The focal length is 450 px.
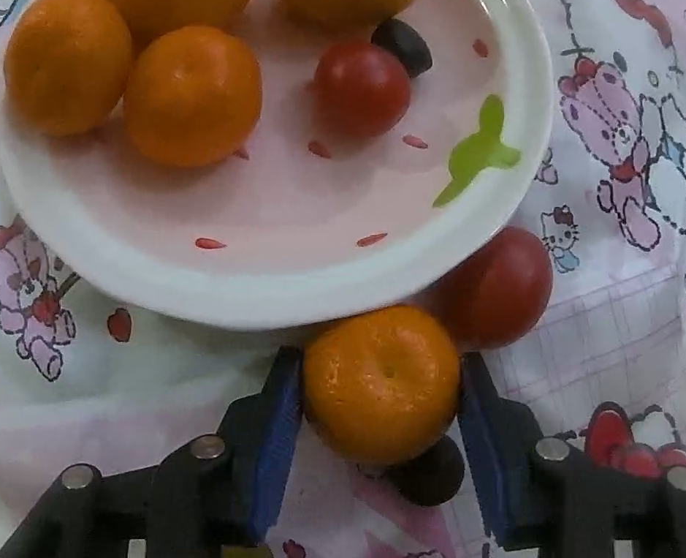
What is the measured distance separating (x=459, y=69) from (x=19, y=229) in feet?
0.553

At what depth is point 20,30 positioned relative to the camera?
0.090m

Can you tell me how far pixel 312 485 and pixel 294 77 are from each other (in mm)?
138

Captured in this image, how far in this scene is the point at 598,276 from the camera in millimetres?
148

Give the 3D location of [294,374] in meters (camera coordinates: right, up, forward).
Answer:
(-0.012, -0.023, 0.108)

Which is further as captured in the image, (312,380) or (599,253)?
(599,253)

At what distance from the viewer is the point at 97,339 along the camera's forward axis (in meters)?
0.125

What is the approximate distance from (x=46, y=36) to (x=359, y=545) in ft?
0.585

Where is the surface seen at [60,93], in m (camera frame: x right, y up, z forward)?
(-0.081, 0.050, 0.101)

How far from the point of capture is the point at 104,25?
9.8cm

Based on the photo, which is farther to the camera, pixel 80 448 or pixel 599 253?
pixel 599 253

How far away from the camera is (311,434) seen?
13.1 cm

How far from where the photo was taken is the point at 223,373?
0.428 feet

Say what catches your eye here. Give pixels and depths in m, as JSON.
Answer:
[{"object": "small red tomato", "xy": [363, 89], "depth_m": 0.131}, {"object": "small orange", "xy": [381, 384], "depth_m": 0.103}, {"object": "plate", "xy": [259, 278], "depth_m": 0.121}, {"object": "dark grape", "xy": [403, 47], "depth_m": 0.141}, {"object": "patterned sheet", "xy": [668, 88], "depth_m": 0.156}]

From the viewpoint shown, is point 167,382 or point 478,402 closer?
point 478,402

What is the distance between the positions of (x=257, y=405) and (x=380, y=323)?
3.6 cm

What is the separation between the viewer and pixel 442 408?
10.4 cm

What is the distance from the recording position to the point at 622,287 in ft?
0.483
